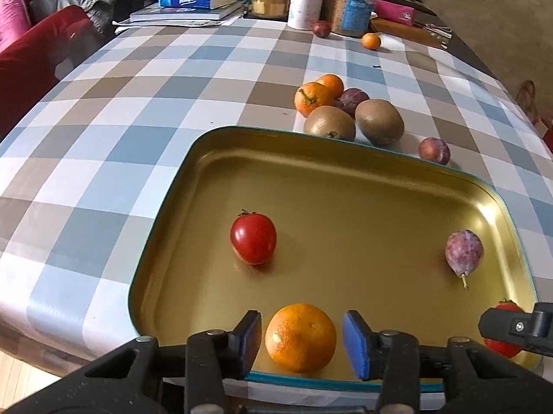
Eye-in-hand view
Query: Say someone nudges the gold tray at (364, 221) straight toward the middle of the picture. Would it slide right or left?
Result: left
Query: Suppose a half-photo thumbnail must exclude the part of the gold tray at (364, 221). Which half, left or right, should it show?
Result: left
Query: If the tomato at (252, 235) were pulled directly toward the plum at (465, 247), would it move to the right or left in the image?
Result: right
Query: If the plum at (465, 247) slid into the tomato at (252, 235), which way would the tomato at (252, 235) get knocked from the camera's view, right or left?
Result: left
